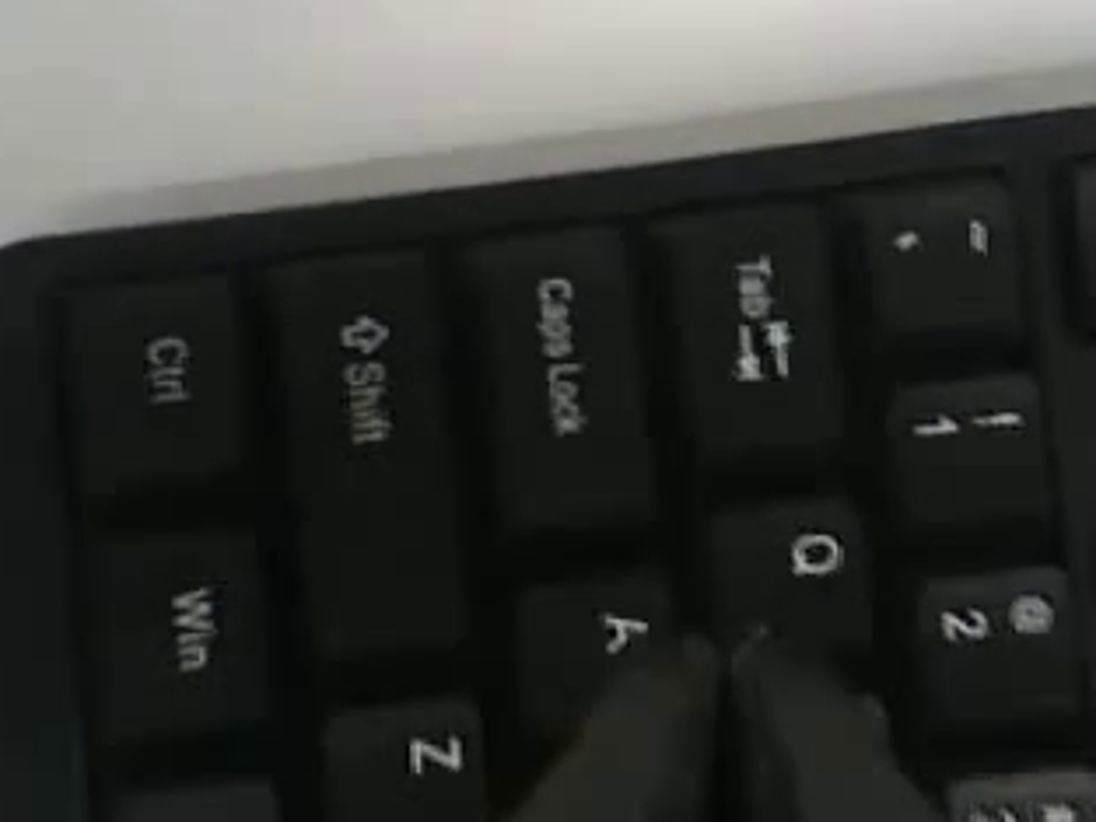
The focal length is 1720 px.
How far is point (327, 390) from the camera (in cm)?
16.8
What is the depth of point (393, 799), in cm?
16.3
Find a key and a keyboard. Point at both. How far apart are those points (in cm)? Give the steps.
Key: pixel (558, 288), depth ≈ 17.0 cm
Keyboard: pixel (320, 498), depth ≈ 16.6 cm
Difference in the image plane ≈ 3.0 cm
Depth difference = 17.0 - 16.6 = 0.4 cm
Straight-line distance = √(difference in the image plane² + depth difference²) = √(3.0² + 0.4²) = 3.0 cm
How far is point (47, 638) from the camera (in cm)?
16.6
